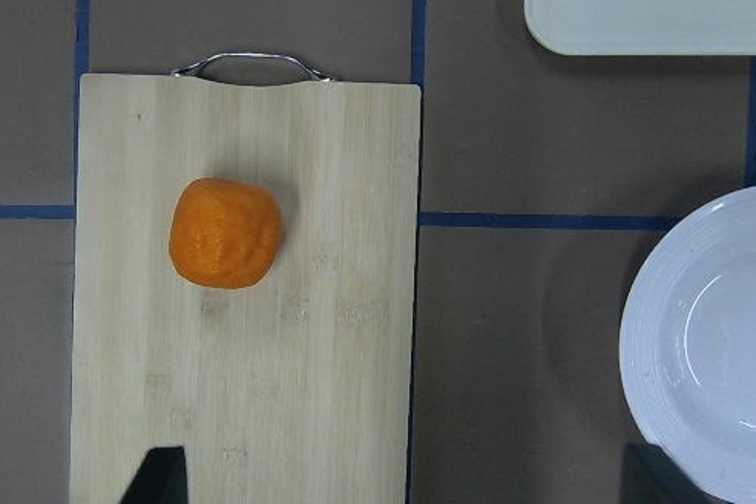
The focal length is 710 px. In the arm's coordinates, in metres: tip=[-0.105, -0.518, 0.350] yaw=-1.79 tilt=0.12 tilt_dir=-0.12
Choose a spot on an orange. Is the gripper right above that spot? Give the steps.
Orange: pixel (226, 233)
Going straight down, the gripper lands at: (366, 297)
Error right in the image ≈ -0.087 m
Error up in the image ≈ 0.049 m
Image right, in the arm's axes = (cos(yaw), sin(yaw)) = (cos(-1.79), sin(-1.79)) = (-0.217, -0.976)
Image up, in the arm's axes = (-sin(yaw), cos(yaw)) = (0.976, -0.217)
Move = error right × image right + error up × image up = -0.087 × (-0.217, -0.976) + 0.049 × (0.976, -0.217) = (0.067, 0.074) m
Goal = tip + move = (-0.105, -0.518) + (0.067, 0.074) = (-0.038, -0.444) m
Length of the move = √(0.067² + 0.074²) = 0.100 m
Lined up (within 0.02 m)? 0.100 ≥ 0.02, so no
